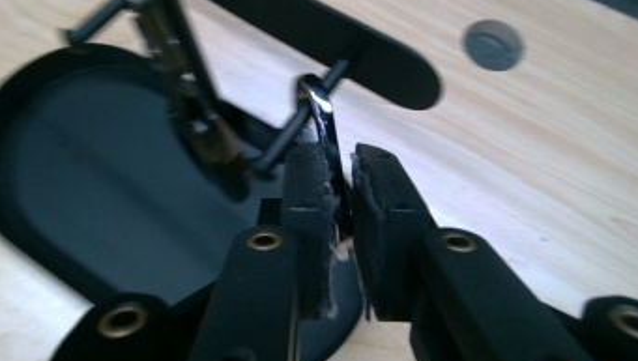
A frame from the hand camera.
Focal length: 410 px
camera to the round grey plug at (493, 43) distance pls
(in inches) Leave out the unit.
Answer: 13.2
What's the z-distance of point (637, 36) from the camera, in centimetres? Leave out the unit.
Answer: 34.1
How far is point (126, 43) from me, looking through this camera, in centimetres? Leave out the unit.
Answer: 32.4
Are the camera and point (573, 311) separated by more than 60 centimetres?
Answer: no
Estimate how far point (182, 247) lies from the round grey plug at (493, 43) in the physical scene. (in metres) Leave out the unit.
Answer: 0.291
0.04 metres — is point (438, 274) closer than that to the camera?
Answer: no
